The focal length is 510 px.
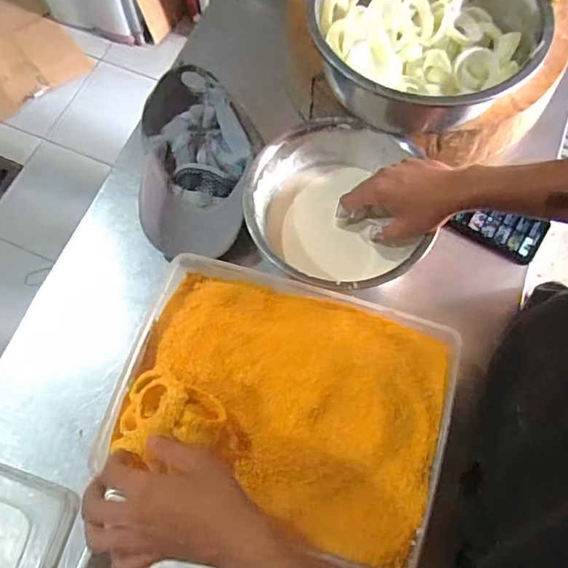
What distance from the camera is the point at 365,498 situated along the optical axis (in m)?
0.532

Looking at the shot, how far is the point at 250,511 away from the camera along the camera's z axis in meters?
0.400

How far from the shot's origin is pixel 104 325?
2.153 feet

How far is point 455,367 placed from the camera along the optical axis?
1.951 ft

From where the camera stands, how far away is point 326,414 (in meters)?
0.567

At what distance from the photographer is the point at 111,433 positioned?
53.6 centimetres

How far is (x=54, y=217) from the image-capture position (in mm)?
1757

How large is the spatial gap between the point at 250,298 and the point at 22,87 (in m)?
1.695

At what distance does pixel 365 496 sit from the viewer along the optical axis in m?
0.533

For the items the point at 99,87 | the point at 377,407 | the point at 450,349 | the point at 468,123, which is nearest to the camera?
the point at 377,407

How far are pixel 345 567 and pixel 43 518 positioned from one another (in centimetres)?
34.5

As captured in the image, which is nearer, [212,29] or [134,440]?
[134,440]

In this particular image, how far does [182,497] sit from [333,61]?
0.476m

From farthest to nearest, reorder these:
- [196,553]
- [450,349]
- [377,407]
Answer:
[450,349]
[377,407]
[196,553]

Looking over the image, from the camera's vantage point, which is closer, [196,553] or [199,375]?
[196,553]

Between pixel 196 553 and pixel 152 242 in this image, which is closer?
pixel 196 553

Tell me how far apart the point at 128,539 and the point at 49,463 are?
0.749 ft

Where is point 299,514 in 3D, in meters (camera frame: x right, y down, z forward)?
(0.017, 0.255, 0.543)

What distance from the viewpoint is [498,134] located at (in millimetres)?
705

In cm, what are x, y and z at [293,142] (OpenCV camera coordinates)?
(1.1, -17.9, 66.9)

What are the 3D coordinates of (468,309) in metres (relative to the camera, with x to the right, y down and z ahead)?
(0.246, 0.036, 0.684)

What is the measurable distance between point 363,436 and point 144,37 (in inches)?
72.85

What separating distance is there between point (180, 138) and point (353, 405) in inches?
17.05
